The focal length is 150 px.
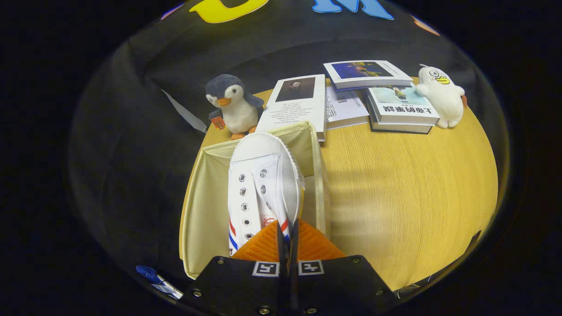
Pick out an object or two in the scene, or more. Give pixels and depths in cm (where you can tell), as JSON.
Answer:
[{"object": "white canvas shoe", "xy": [261, 185], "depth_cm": 14.2}, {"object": "penguin plush", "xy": [233, 104], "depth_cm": 37.1}, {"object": "white duck plush", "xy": [442, 95]}, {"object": "wooden table", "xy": [402, 185], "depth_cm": 23.1}, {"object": "open cream fabric storage box", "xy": [205, 199], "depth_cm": 23.0}]

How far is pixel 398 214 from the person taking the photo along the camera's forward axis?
0.682 feet

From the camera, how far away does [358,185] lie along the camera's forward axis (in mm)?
276

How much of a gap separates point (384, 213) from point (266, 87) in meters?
0.750

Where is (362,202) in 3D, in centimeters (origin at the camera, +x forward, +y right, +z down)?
(25.5, 16.0, 10.1)

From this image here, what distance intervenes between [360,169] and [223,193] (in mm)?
287

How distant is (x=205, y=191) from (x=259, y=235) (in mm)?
172

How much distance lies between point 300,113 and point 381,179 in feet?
0.831

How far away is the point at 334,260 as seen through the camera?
63mm

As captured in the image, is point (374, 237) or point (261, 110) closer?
point (374, 237)

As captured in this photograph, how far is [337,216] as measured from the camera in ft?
0.860

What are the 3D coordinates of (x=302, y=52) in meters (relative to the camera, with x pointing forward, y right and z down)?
(0.481, 0.083, -0.516)

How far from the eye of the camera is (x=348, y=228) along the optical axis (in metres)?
0.240

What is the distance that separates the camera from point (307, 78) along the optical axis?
435 millimetres

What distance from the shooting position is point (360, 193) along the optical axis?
0.875 ft

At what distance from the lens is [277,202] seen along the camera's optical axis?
0.126 metres

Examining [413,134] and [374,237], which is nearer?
[374,237]

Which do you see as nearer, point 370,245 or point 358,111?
point 370,245
